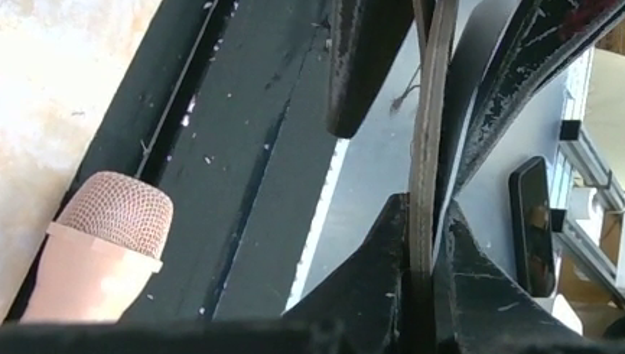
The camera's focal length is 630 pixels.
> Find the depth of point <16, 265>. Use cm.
about 29.1 cm
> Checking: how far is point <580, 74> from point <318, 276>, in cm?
about 59.2 cm
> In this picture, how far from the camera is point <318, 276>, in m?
about 0.427 m
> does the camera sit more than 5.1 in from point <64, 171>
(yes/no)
yes
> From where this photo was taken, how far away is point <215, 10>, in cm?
about 36.6 cm
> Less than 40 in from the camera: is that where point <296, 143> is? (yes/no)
yes
